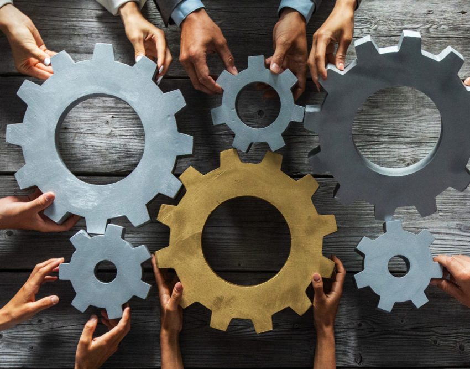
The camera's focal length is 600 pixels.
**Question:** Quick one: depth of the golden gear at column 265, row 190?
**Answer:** 1.26 m

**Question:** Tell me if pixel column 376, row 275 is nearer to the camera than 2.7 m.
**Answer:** Yes

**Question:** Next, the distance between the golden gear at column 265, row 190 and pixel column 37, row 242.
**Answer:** 0.55 m

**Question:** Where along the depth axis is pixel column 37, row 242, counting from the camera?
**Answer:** 1.38 m

